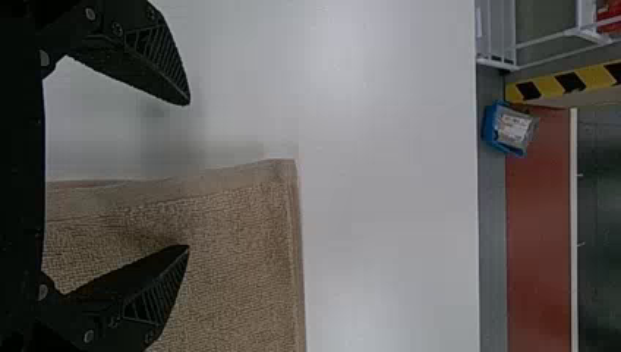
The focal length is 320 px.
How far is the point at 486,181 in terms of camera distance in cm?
176.3

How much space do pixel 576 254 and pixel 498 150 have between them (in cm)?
138.8

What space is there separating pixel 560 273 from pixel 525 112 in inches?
48.66

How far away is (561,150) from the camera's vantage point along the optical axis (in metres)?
2.244

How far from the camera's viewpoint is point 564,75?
5.112 feet

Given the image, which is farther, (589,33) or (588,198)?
(588,198)

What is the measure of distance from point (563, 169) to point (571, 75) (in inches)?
39.73

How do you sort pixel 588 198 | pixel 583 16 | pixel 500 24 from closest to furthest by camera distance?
pixel 583 16 → pixel 500 24 → pixel 588 198

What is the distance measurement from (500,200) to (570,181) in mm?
954

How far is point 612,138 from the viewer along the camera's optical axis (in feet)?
8.926

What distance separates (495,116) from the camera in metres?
1.652

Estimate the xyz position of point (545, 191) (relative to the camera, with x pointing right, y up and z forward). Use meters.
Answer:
(1.597, -0.113, 2.136)

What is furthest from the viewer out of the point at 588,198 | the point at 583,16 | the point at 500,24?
the point at 588,198

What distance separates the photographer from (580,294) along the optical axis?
8.075 ft

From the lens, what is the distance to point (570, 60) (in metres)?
1.521

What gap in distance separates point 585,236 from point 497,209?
129.7cm

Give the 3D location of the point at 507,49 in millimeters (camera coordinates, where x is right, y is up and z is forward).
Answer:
(1033, 659, 1649)

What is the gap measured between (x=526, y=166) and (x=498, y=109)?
1.919 ft

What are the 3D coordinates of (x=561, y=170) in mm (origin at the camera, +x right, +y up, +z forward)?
(1799, 28, 2251)

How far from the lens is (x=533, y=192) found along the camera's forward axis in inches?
80.87

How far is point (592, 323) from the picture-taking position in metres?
2.575

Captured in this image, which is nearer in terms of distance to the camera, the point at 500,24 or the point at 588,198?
the point at 500,24

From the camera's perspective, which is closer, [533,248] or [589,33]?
[589,33]
